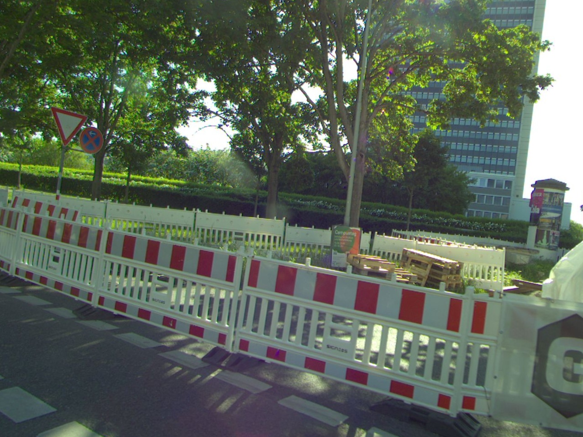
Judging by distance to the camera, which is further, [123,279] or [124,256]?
[123,279]

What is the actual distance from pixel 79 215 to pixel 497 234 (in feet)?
84.1

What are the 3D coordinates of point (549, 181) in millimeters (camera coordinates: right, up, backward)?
(11850, 1653, -19770)

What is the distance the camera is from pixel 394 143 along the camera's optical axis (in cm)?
1853

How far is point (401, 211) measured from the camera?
3689cm

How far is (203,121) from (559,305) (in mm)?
15413

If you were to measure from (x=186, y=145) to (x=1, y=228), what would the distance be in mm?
20388

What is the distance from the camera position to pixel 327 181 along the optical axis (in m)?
50.7

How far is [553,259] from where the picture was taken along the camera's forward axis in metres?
19.6

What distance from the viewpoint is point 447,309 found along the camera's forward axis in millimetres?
9112

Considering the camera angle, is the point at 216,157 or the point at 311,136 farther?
the point at 216,157

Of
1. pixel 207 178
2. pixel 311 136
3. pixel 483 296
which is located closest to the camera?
pixel 483 296

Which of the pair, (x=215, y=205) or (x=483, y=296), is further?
(x=215, y=205)

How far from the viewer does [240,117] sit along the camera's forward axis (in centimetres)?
2062

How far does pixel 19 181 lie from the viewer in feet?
120

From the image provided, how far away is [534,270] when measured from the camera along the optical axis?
1565cm

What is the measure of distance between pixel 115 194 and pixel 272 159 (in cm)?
2229

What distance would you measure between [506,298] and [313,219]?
21052 millimetres

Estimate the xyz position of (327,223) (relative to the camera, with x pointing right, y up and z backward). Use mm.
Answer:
(2617, -304, -32336)

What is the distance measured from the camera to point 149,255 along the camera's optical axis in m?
5.15

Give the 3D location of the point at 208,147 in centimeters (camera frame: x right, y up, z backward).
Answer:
(-1018, 852, -5722)

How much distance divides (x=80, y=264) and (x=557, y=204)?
19220 millimetres

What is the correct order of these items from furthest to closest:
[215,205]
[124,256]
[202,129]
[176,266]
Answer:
[215,205] > [202,129] > [124,256] > [176,266]
